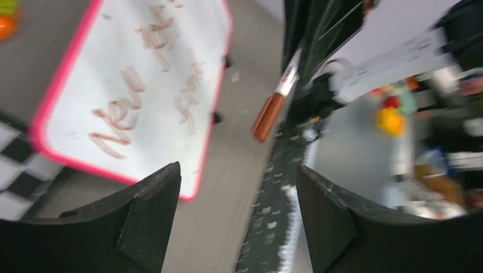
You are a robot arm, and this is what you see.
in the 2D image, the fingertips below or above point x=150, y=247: above
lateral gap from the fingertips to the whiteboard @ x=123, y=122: left: 12.6 centimeters
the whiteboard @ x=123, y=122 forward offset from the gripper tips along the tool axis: 10.2 centimeters
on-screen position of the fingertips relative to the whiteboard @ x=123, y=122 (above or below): below
